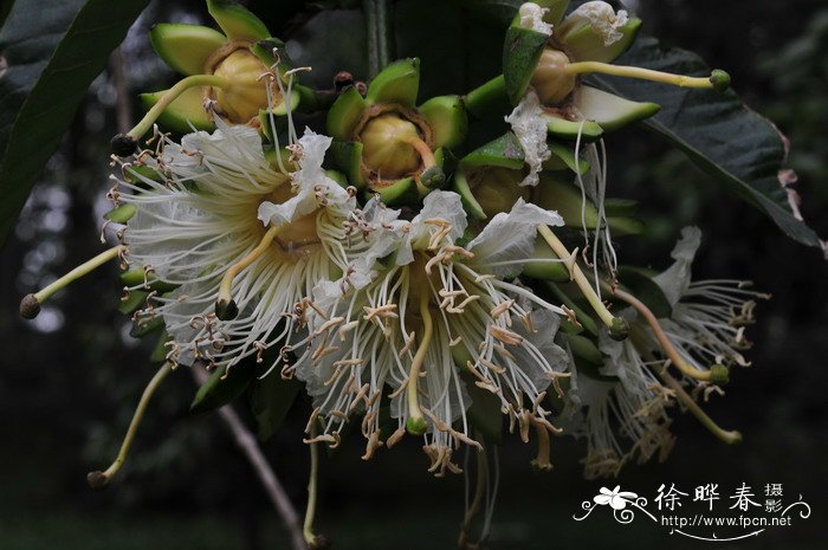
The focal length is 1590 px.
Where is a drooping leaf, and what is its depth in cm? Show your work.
Location: (713, 133)
Endpoints: (628, 52), (817, 239)
Size in the image = √((817 − 628)² + (239 − 52)²) = 266 px
Actual size ≈ 7.2 cm
Distance from the camera = focal length × actual size ÷ size in the image = 1590 × 7.2 ÷ 266 = 43.0 cm
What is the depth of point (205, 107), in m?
0.373
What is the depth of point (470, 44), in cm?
45.6
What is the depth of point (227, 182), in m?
0.377
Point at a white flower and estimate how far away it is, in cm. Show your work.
Location: (434, 331)
Endpoints: (318, 414), (560, 220)
Size in the image = √((560 − 318)² + (414 − 220)²) = 310 px
Actual size ≈ 7.3 cm
Distance from the camera = focal length × actual size ÷ size in the image = 1590 × 7.3 ÷ 310 = 37.4 cm
